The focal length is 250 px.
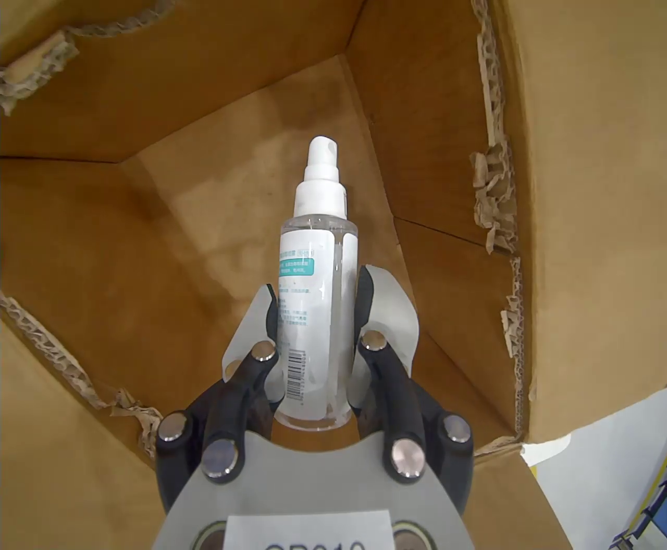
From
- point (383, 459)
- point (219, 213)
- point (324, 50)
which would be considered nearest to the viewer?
point (383, 459)

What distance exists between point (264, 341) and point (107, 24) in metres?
0.129

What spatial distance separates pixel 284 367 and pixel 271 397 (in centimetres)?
1.6

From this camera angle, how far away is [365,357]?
3.43 inches

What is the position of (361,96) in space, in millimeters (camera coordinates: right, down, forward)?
(29, -155, 213)

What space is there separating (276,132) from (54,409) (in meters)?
0.242

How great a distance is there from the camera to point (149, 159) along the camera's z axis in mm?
216

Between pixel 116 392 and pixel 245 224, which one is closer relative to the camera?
pixel 116 392

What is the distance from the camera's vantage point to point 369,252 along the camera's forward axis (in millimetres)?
272

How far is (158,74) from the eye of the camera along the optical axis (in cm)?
12.4

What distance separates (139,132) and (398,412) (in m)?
0.240

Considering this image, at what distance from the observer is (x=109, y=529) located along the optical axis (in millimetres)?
147

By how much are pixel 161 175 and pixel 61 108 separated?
4.55 inches

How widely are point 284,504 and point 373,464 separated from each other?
21 mm

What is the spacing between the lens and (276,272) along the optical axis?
10.71 inches

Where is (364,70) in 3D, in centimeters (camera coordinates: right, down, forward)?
(2.9, -15.9, 18.8)

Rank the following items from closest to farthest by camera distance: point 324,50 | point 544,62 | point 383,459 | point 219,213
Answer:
point 383,459
point 544,62
point 324,50
point 219,213

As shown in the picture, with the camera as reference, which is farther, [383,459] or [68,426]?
[68,426]

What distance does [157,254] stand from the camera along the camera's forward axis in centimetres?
22.5

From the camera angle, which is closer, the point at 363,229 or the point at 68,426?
the point at 68,426

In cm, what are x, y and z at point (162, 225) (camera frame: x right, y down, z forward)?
(-15.6, -4.6, 23.6)

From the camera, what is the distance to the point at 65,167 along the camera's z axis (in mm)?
159

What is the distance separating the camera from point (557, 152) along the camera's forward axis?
0.102 metres
